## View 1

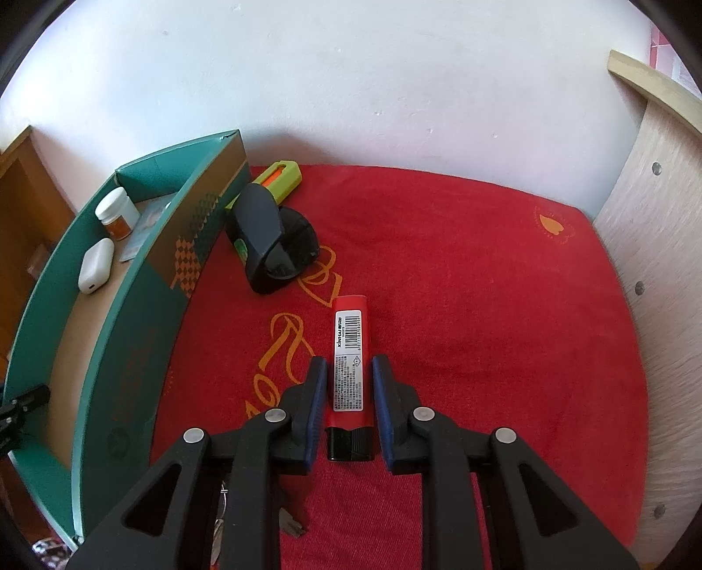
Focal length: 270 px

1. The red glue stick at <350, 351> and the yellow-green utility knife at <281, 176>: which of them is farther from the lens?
the yellow-green utility knife
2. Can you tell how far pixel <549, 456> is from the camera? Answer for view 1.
9.5 cm
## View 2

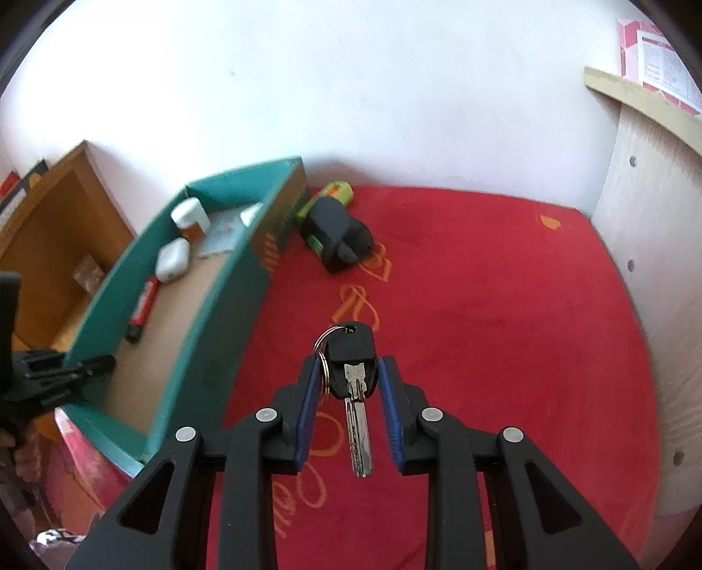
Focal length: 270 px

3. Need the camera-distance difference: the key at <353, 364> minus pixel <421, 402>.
3.0 cm
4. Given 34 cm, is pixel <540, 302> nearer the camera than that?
yes
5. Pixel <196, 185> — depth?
32.1 cm
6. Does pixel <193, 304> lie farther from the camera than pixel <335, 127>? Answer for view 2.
no
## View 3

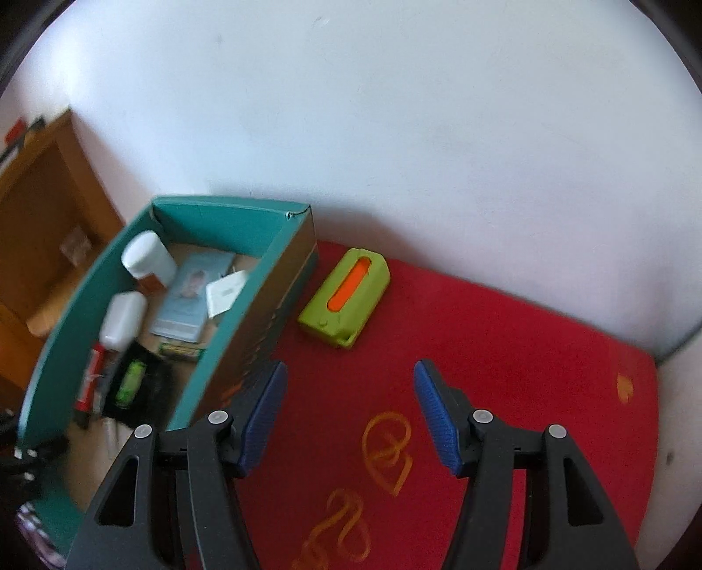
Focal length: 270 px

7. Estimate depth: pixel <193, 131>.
19.1 cm
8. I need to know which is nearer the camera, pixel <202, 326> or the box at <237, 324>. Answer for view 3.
the box at <237, 324>
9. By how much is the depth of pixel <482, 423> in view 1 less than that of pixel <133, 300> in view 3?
7.5 cm
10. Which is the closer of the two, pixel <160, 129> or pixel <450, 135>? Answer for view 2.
pixel <450, 135>
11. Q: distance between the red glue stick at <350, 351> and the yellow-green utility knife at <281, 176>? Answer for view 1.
16.3 cm
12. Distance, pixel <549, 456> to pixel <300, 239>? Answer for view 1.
19.5 cm
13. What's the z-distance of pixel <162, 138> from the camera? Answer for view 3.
20.9 cm
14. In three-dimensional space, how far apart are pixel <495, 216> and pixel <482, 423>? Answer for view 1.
16.0 cm
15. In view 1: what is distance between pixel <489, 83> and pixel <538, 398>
23.6 cm
